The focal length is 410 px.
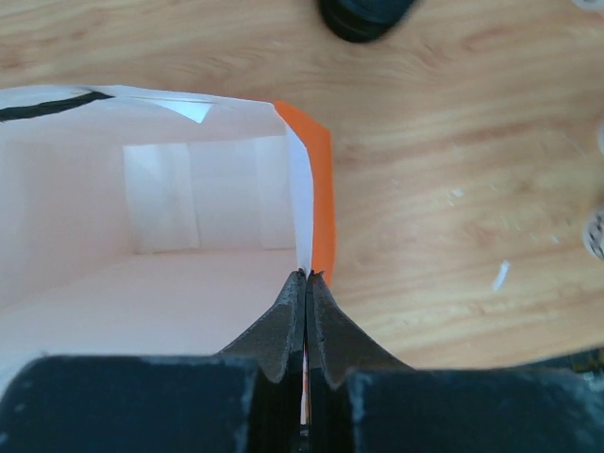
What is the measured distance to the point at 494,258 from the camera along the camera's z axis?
1.462 ft

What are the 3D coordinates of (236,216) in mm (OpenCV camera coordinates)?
(-67, -10, 422)

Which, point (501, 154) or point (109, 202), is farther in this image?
point (501, 154)

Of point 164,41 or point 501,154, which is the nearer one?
point 164,41

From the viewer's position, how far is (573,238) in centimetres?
44.7

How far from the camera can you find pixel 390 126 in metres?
0.420

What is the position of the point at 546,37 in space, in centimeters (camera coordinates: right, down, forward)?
(25.4, -19.6, 41.5)

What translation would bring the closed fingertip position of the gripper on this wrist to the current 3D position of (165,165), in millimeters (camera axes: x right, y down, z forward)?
(-138, -80, 263)

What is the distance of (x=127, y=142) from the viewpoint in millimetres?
405

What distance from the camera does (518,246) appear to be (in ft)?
1.461

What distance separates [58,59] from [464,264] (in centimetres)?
46.4

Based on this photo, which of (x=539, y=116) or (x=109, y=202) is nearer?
(x=109, y=202)

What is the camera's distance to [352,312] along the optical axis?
0.447 meters

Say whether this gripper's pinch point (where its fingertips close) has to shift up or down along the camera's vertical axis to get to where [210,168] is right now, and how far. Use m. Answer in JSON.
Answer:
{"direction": "up", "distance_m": 0.077}

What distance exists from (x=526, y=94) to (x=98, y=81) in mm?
435

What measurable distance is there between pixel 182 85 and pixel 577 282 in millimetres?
480

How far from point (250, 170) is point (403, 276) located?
0.200 m

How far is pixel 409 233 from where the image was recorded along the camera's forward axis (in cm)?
43.7

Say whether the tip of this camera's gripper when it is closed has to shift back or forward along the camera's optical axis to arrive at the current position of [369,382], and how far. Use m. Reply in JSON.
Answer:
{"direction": "back", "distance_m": 0.114}

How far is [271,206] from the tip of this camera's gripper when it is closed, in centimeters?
27.7

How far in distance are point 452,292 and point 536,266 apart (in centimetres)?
10.0

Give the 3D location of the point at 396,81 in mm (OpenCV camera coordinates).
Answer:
(97, -148, 414)

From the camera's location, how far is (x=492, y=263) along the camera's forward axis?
1.465ft

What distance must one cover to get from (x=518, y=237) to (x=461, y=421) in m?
0.472

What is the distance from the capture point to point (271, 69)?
407mm
